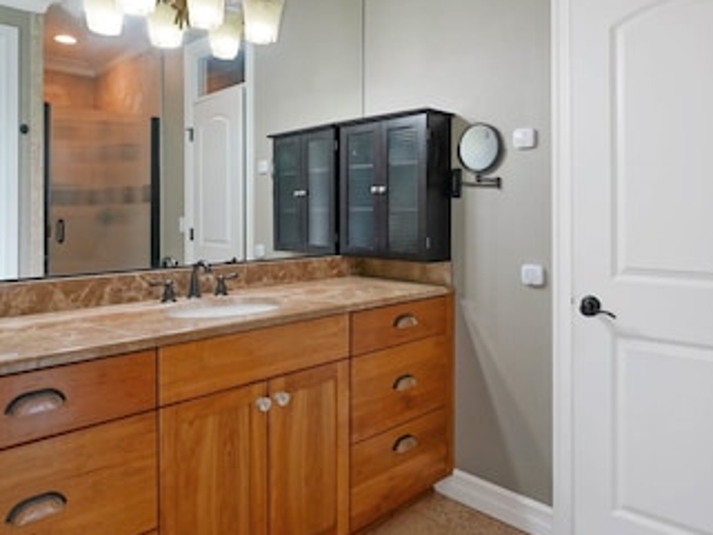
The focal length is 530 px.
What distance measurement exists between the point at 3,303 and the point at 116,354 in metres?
0.63

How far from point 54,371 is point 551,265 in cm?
159

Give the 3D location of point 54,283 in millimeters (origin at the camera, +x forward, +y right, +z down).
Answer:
(1887, -982, 35)

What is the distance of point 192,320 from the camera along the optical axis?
66.1 inches

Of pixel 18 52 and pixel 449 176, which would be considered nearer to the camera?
pixel 18 52

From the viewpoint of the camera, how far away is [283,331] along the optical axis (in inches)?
69.0

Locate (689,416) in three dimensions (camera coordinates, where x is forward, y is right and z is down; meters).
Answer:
(1.66, 1.08, 0.47)

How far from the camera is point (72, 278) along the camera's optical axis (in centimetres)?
193

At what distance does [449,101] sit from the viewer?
7.40ft

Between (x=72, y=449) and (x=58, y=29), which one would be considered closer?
(x=72, y=449)

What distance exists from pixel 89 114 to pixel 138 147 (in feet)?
0.66

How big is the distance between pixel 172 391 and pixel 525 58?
5.54 ft

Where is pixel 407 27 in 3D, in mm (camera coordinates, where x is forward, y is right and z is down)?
(2421, 257, -1158)

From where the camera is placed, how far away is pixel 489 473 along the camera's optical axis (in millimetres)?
2267

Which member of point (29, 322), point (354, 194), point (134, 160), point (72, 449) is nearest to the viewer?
point (72, 449)

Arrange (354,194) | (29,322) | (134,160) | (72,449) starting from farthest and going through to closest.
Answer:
1. (354,194)
2. (134,160)
3. (29,322)
4. (72,449)

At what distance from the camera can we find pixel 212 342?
5.21ft

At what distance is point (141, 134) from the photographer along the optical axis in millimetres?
2102

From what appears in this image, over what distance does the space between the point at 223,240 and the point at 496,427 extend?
1.41 metres

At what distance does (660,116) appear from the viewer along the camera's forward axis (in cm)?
160

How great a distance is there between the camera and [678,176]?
159 cm

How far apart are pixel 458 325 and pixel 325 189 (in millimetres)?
917

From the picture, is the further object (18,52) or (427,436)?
(427,436)
